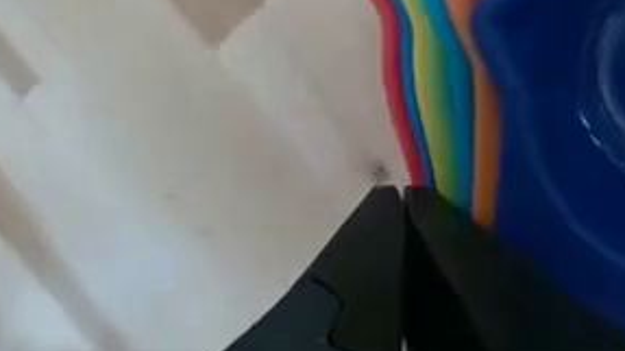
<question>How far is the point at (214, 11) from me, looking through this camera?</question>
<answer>It's roughly 0.168 m from the lens.</answer>
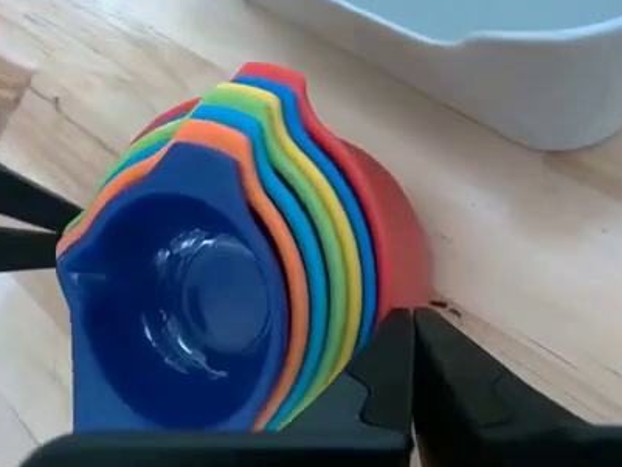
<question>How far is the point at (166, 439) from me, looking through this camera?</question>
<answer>It's roughly 0.037 m from the lens.</answer>
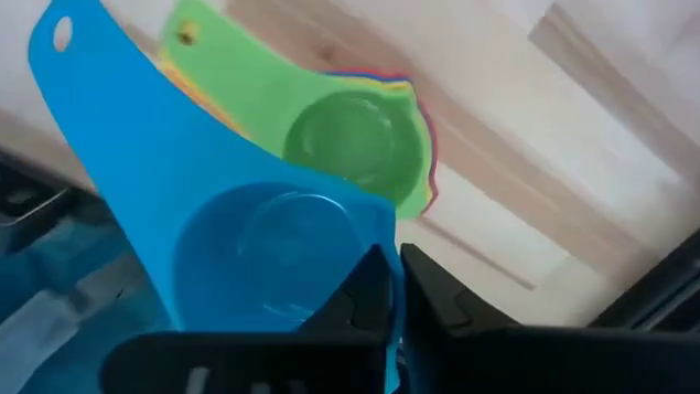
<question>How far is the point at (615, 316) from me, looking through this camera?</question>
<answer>It's roughly 0.296 m from the lens.</answer>
